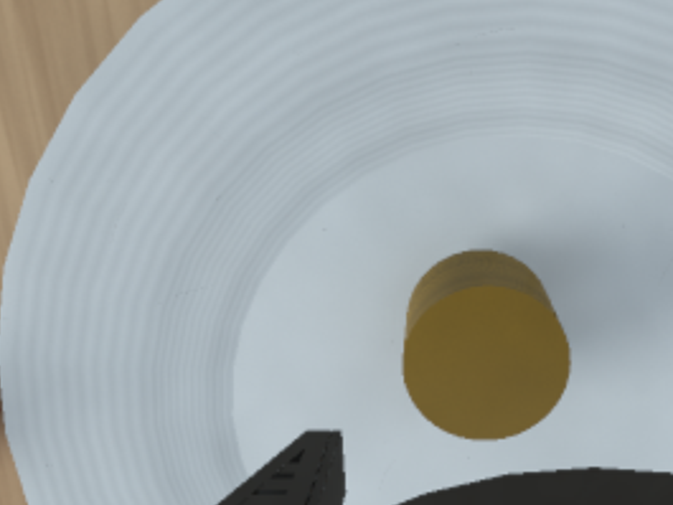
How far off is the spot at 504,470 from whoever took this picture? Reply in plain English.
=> I'd say 20.4 cm.
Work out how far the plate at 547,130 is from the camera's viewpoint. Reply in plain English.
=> Estimated at 17.9 cm.
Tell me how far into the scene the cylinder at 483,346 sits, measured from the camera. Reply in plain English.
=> 16.4 cm or so.
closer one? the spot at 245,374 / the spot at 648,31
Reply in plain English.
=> The spot at 648,31 is closer.
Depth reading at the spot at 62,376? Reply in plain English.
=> About 20.2 cm.
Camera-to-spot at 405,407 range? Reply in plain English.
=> Around 20.3 cm.
